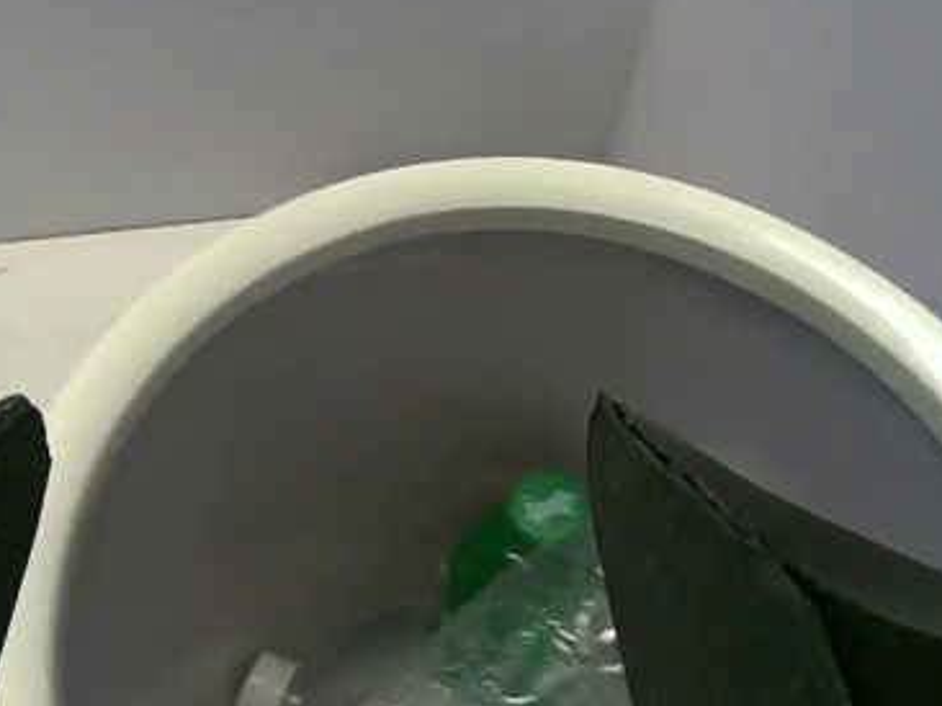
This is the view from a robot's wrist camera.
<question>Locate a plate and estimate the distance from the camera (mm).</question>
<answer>no plate in this image</answer>
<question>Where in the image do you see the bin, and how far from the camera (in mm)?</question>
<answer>384,207, 283 millimeters</answer>
